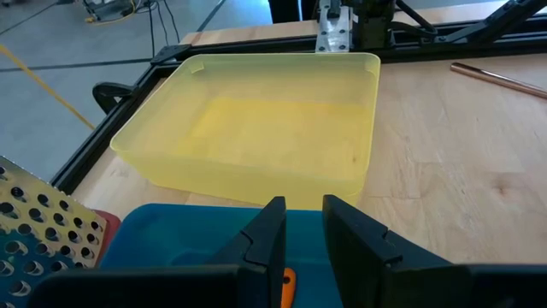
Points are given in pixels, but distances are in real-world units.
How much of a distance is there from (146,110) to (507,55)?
470 mm

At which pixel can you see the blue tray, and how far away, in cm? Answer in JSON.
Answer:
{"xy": [179, 235], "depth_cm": 23.6}

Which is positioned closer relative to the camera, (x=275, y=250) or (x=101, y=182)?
(x=275, y=250)

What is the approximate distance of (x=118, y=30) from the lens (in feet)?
10.021

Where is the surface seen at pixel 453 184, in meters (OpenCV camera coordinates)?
(0.165, 0.025, 0.254)

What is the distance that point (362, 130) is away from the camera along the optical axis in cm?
32.4

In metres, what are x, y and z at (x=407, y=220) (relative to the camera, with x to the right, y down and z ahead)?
(0.114, 0.055, 0.240)

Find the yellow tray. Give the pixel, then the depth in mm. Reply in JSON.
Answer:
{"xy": [255, 128], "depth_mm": 359}

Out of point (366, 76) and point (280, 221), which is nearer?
point (280, 221)

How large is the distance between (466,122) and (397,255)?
12.19 inches

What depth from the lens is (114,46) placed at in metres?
2.752

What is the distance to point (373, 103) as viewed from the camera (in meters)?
0.269

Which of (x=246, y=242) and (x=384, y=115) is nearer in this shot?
(x=246, y=242)

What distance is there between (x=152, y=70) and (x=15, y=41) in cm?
442.7

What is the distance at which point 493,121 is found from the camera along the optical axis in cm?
29.6

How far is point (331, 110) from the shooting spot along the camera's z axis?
359 mm

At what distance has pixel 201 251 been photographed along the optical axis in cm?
24.7

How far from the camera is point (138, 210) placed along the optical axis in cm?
21.6

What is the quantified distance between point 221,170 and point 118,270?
0.690 ft
